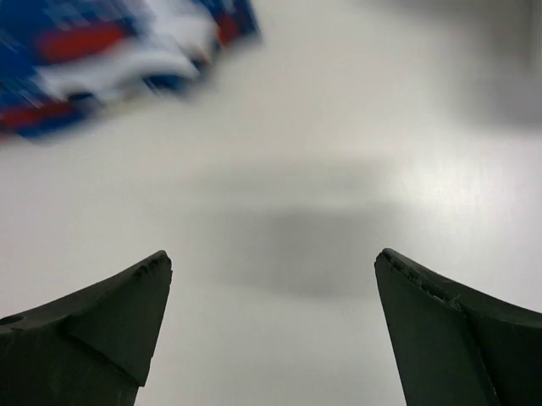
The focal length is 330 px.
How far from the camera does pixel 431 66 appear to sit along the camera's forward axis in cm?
28.2

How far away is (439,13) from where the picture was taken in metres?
0.282

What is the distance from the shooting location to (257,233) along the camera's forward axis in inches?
12.60

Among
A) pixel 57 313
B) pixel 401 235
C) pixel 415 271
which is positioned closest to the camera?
pixel 57 313

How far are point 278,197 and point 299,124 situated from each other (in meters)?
0.075

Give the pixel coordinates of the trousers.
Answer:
(102,55)

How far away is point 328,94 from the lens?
30.3 centimetres

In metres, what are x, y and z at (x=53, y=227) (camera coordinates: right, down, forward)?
(-0.285, 0.039, 0.392)

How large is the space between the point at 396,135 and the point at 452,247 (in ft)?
0.362

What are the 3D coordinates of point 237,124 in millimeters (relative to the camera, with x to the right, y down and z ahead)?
(-39, -77, 325)

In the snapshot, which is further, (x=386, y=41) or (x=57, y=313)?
(x=386, y=41)

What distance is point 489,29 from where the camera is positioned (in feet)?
0.890

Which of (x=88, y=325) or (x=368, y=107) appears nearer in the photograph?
(x=88, y=325)

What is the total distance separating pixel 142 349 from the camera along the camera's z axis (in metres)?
0.106

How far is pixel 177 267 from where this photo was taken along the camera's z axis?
0.342 meters

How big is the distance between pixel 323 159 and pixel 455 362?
9.37 inches

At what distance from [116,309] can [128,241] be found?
29.7 centimetres

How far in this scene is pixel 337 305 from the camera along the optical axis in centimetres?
29.2
